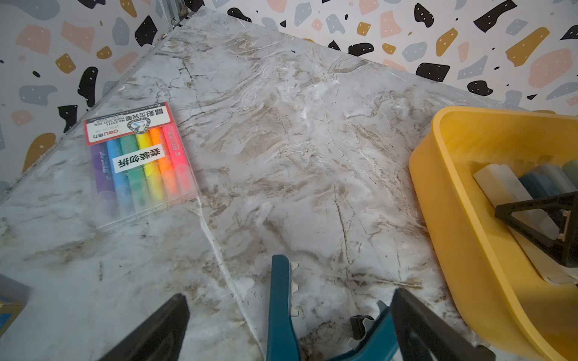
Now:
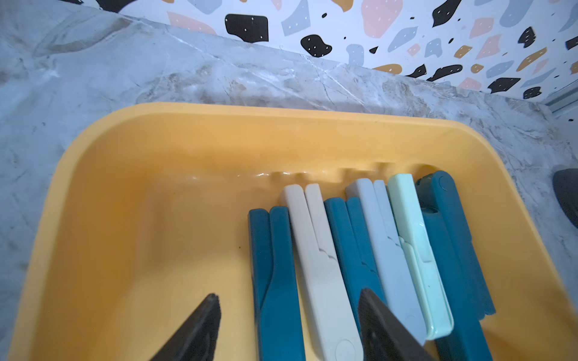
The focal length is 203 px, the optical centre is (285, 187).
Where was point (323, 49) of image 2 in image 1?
[485, 91]
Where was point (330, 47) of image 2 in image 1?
[491, 90]
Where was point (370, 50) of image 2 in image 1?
[528, 97]
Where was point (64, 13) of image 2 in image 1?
[338, 55]
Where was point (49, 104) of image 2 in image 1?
[337, 94]
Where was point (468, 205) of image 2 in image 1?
out of view
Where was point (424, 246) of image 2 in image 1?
out of view
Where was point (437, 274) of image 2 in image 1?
out of view
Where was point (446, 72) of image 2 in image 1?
out of view
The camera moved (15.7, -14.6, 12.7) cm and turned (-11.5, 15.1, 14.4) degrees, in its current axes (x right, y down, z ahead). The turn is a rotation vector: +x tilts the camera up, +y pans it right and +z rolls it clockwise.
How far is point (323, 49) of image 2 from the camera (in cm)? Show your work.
Match in image 1: (485, 91)
Lens distortion: small, but non-square pixels can throw off triangulation
Estimated depth ≈ 29.3 cm
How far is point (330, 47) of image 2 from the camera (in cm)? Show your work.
Match in image 1: (491, 90)
Lens distortion: small, but non-square pixels can throw off triangulation
Estimated depth ≈ 29.2 cm
